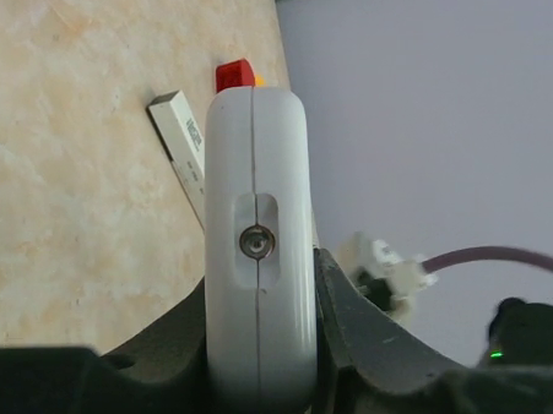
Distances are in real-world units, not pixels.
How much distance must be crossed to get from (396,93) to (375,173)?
0.138 meters

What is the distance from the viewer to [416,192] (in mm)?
869

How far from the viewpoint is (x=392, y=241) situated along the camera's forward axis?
34.65 inches

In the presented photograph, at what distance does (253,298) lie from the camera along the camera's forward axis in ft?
0.257

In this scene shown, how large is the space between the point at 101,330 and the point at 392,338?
28.8 centimetres

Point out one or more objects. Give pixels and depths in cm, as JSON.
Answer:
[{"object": "remote control", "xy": [258, 180], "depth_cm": 8.1}]

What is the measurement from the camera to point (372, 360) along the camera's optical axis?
76 millimetres

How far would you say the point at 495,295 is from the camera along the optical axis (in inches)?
32.52

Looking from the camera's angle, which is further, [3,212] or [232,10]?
[232,10]

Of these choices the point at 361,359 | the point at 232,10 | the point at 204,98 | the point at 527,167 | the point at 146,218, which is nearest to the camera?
the point at 361,359

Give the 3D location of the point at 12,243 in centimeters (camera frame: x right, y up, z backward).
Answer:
(-14.2, -1.9, -28.4)

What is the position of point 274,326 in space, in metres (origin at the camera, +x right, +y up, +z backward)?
(0.000, -0.017, -0.078)

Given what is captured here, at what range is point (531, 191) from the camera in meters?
0.810

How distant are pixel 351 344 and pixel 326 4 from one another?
925 mm

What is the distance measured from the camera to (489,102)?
0.832 meters

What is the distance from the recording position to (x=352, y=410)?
7.6cm

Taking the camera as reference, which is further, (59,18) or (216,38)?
(216,38)

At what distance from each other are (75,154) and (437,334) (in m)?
0.686
